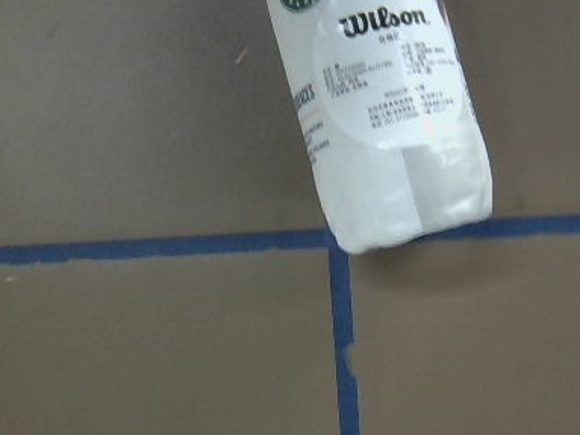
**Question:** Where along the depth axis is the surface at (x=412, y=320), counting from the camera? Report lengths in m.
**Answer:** roughly 0.343 meters

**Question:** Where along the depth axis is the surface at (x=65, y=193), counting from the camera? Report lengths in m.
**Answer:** roughly 0.362 meters

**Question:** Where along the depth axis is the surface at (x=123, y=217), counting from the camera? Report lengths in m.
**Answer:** roughly 0.359 meters

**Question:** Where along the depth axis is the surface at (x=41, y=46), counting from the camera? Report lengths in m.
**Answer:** roughly 0.367 meters

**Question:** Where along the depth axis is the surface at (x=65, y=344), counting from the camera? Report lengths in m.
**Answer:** roughly 0.358 meters

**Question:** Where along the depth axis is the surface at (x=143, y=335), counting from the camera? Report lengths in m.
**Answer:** roughly 0.355 meters

